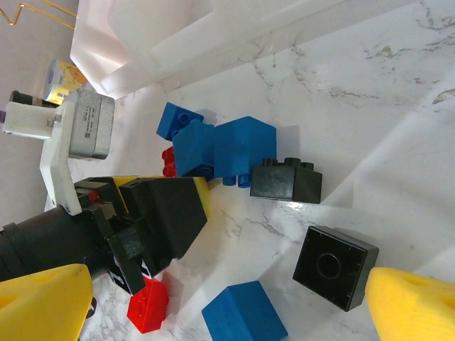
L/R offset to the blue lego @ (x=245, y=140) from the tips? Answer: 10mm to the right
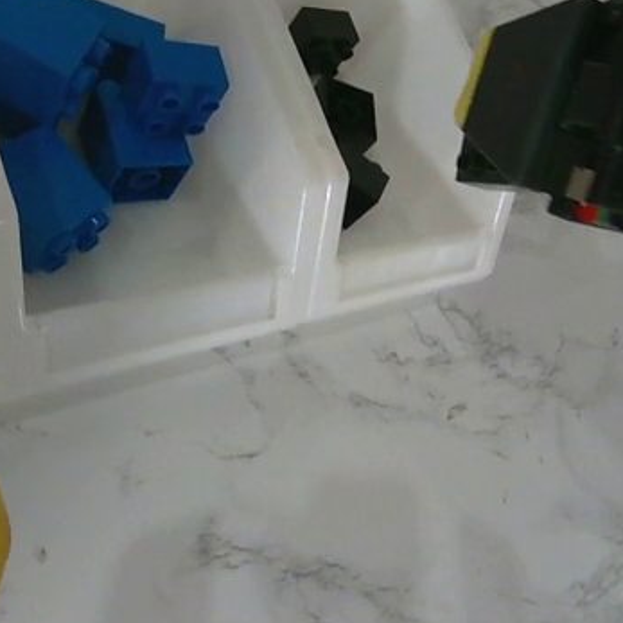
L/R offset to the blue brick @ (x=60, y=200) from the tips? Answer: 110mm to the left
